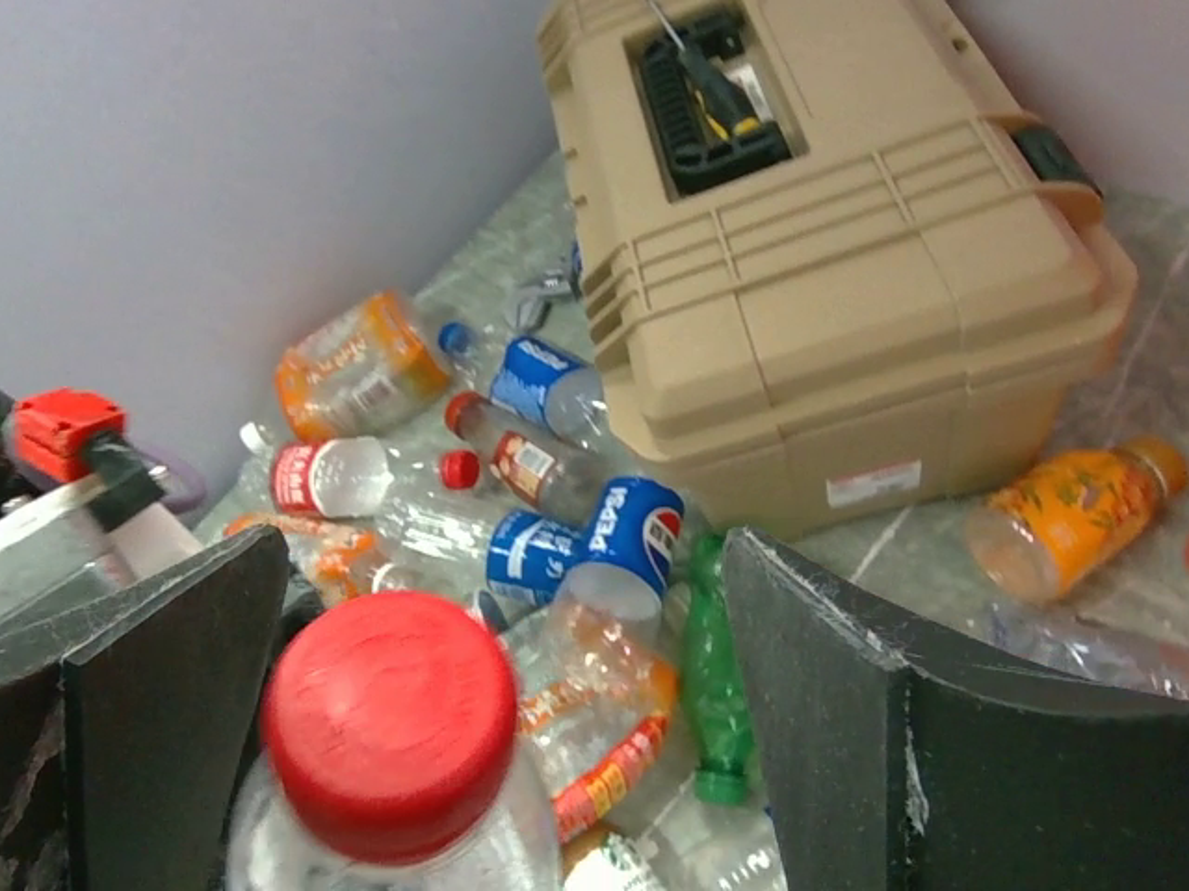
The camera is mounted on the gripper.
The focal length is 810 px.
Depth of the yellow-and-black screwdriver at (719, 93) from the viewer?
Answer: Close to 46.5 cm.
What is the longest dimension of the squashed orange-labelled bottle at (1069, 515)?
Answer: 12.4 cm end to end.
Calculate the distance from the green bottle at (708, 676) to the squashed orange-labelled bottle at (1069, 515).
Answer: That's roughly 21.4 cm.
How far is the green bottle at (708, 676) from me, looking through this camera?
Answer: Looks like 47.6 cm.
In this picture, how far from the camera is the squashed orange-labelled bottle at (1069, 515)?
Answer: Depth: 42.7 cm.
